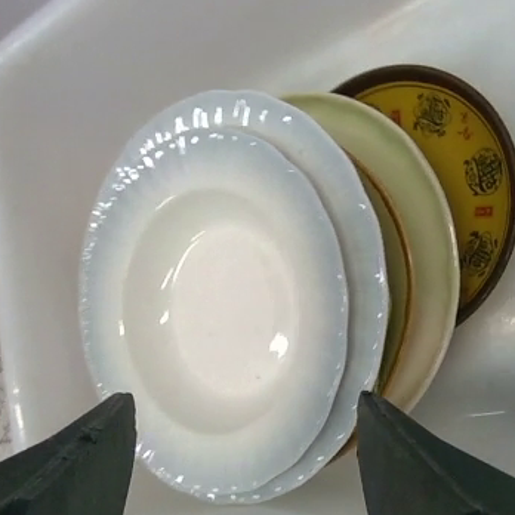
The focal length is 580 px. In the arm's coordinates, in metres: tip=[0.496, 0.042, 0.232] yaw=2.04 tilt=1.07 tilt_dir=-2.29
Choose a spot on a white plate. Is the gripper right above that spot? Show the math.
White plate: pixel (215, 299)
Going straight down, the gripper lands at: (459, 391)
Error right in the picture ~ -0.108 m
Error up in the picture ~ 0.049 m
Picture right, in the arm's axes = (cos(yaw), sin(yaw)) = (cos(2.04), sin(2.04)) = (-0.452, 0.892)
Picture up, in the arm's axes = (-sin(yaw), cos(yaw)) = (-0.892, -0.452)
Move = error right * picture right + error up * picture up = -0.108 * (-0.452, 0.892) + 0.049 * (-0.892, -0.452) = (0.005, -0.118) m
Target = tip + move = (0.496, 0.042) + (0.005, -0.118) = (0.501, -0.076) m
Length of the move = sqrt(0.005**2 + (-0.118)**2) = 0.118 m
Lined up (within 0.02 m)? 0.118 >= 0.02, so no
